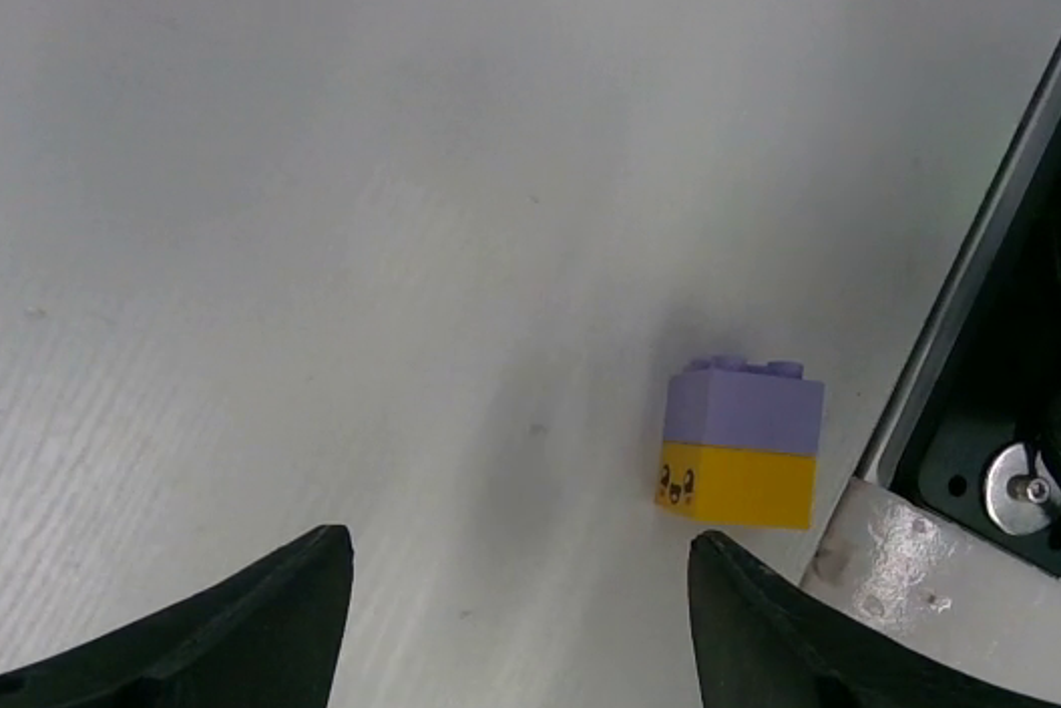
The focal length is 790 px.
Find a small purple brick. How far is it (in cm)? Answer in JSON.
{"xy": [726, 403], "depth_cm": 19.8}
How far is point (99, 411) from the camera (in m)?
0.200
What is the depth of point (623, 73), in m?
0.219
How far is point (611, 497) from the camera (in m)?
0.226
